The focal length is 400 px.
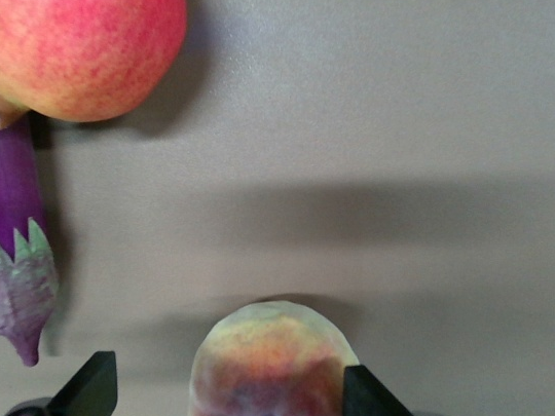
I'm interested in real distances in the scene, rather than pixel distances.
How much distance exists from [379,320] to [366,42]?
0.430ft

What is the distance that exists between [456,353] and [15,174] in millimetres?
226

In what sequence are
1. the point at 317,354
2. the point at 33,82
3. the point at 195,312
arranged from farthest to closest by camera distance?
the point at 195,312 → the point at 317,354 → the point at 33,82

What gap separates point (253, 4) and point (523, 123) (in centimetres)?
12.9

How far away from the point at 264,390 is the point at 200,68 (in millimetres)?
140

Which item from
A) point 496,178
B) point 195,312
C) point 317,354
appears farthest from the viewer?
point 195,312

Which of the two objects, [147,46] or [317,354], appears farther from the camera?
[317,354]

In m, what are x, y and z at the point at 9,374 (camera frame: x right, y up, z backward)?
(-0.154, -0.096, -0.218)

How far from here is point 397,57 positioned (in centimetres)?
17.5

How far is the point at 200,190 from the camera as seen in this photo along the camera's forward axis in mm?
191

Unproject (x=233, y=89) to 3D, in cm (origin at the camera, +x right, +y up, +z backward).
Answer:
(-2.0, 5.4, -18.1)

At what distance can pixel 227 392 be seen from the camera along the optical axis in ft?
0.50

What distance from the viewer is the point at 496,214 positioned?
0.608 ft

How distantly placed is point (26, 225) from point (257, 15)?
0.14 meters

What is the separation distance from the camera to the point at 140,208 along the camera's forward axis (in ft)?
0.64

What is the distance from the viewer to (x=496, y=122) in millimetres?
178

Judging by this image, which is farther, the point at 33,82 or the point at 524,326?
the point at 524,326

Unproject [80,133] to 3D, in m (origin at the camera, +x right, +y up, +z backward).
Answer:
(-0.095, 0.036, -0.189)

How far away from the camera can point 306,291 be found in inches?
7.81

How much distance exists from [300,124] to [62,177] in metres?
0.12

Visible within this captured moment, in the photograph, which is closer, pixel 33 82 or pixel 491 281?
pixel 33 82

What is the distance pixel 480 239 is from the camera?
188mm

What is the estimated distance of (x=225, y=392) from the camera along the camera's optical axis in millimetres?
152
